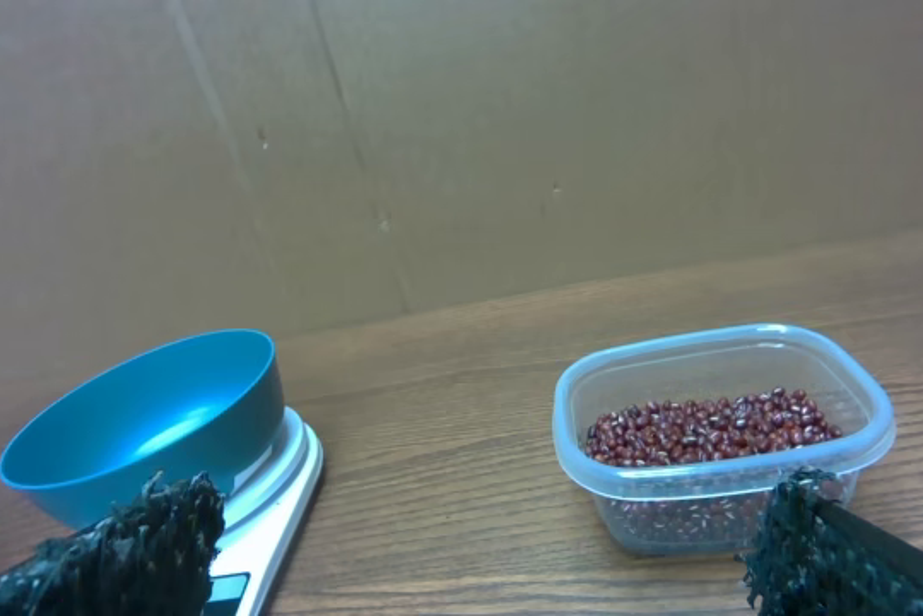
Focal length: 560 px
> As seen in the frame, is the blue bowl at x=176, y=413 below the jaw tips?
no
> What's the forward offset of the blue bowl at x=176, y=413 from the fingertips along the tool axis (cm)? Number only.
28.5
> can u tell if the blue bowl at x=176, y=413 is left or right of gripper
left
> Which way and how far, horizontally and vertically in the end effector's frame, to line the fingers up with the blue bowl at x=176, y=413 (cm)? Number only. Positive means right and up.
(-25.3, -18.6)
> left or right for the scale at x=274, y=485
left
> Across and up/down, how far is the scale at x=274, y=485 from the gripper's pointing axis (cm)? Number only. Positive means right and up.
(-14.7, -18.7)
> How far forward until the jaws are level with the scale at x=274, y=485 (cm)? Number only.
20.8
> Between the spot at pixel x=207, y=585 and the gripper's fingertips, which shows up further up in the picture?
the gripper's fingertips
